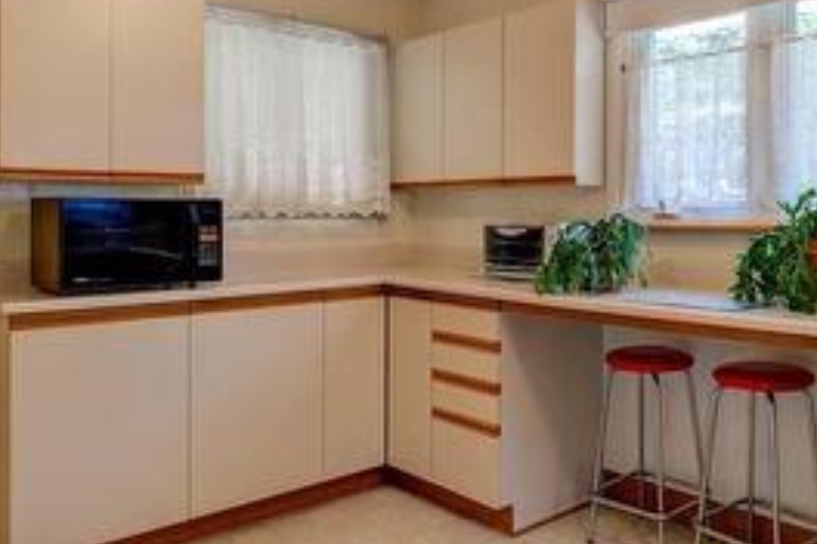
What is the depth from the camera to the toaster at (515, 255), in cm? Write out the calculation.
Opposite edges: (482, 252), (546, 252)
Real span across the line of sight ≈ 27.9 cm
Span in the image = 546 - 482 = 64 px
Focal length ≈ 790 px
Depth = focal length · real span / span in the image = 790 · 27.9 / 64 = 344.4 cm
